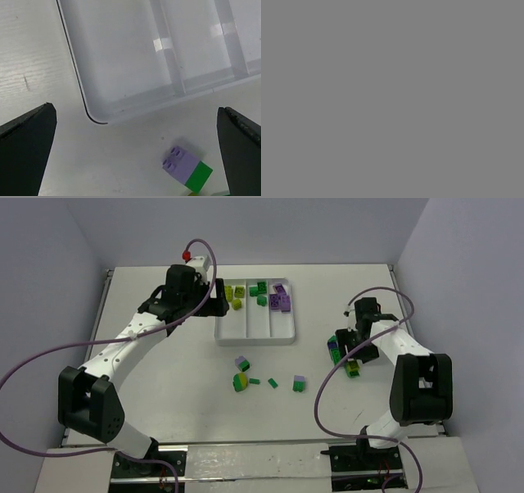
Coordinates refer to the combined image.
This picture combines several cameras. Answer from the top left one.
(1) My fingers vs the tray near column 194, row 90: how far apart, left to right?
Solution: right: 5.8 centimetres
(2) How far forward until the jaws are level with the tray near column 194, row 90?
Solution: 12.4 centimetres
